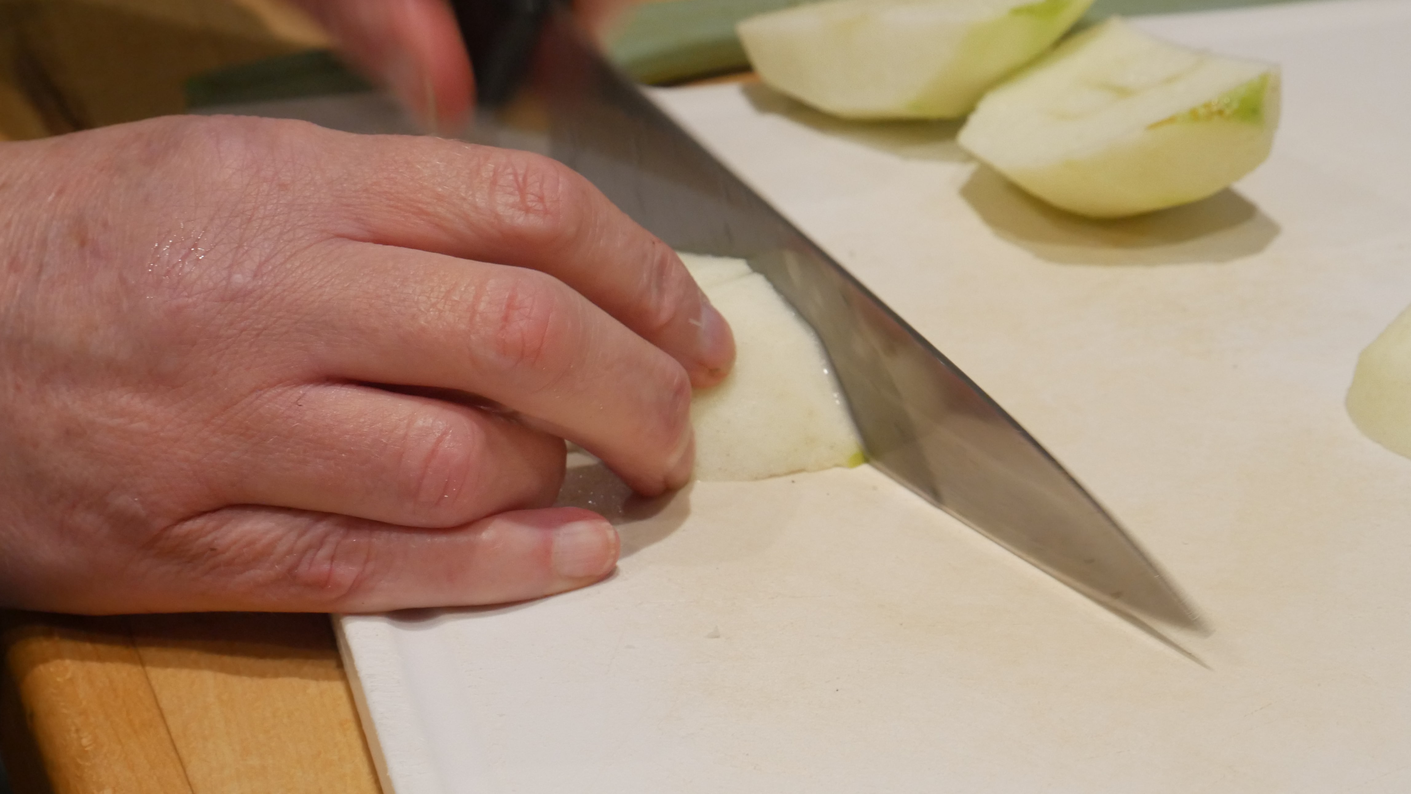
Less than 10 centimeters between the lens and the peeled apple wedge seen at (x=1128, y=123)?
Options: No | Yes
No
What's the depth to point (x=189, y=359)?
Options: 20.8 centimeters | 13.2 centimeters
20.8 centimeters
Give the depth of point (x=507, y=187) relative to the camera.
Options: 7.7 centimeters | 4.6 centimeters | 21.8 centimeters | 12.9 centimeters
21.8 centimeters
